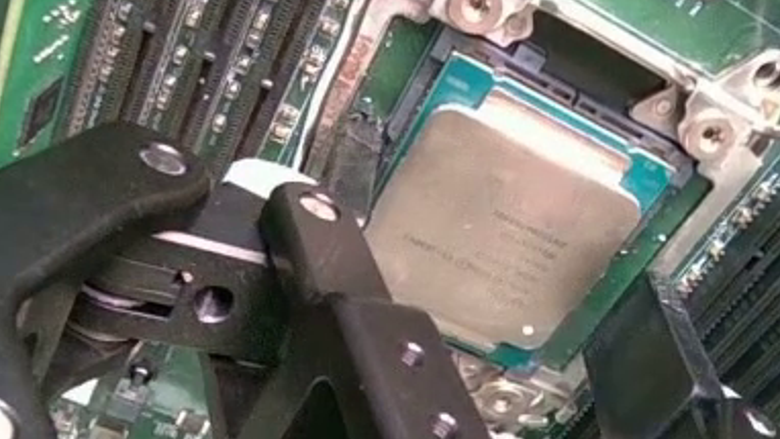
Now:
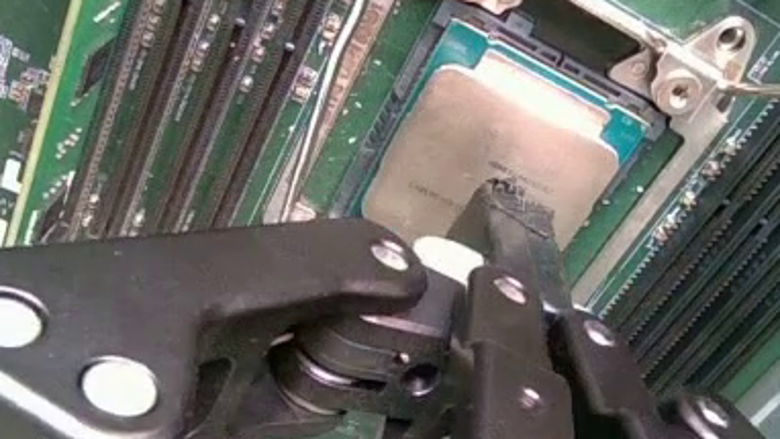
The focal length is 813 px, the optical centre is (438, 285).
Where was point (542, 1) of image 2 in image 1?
[554, 32]
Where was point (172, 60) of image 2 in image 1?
[133, 97]
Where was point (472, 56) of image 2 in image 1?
[475, 94]
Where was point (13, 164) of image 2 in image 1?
out of view
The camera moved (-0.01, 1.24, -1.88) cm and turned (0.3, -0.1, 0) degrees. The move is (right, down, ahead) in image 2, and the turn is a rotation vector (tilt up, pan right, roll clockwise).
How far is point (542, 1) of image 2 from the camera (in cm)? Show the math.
Same point in image 1: (554, 32)
Lens distortion: small
Corrected for the turn = (554, 32) rotated by (-0.3, 0.1, 0) degrees = (555, 37)
Shift in y = 37 - 1 = 36 px
Pixels from centre = 37 - 285 = -248 px
Depth = (focal length · move down - pixels from centre · move ahead) / shift = (813 · 1.24 - (-248) · (-1.88)) / 36 = (1008.12 - 466.24) / 36 = 541.88 / 36 = 15.1 cm
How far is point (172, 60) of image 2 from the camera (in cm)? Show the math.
Same point in image 1: (133, 97)
Lens distortion: small
Corrected for the turn = (133, 97) rotated by (-0.3, 0.1, 0) degrees = (135, 102)
Shift in y = 102 - 60 = 42 px
Pixels from centre = 102 - 285 = -183 px
Depth = (focal length · move down - pixels from centre · move ahead) / shift = (813 · 1.24 - (-183) · (-1.88)) / 42 = (1008.12 - 344.04) / 42 = 664.08 / 42 = 15.8 cm
